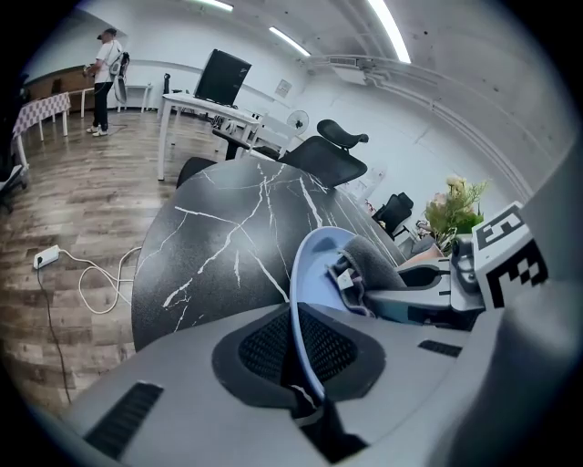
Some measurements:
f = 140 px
1. If I'm looking through this camera, how far away is the plate at (314, 269)?
Around 15.6cm.
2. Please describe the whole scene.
A gripper is at work over a dark, marble-patterned round table, with a pale blue dish upright between its jaws. Behind it is a white-walled room with a wood-look floor, office chairs, a white desk with a monitor, and some flowers. A person in a white top and dark trousers stands at the far left.
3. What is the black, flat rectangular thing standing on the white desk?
It is a monitor.
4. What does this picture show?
It shows a wide-angle view from a gripper holding a pale blue dish at a dark round table in an office-like room.
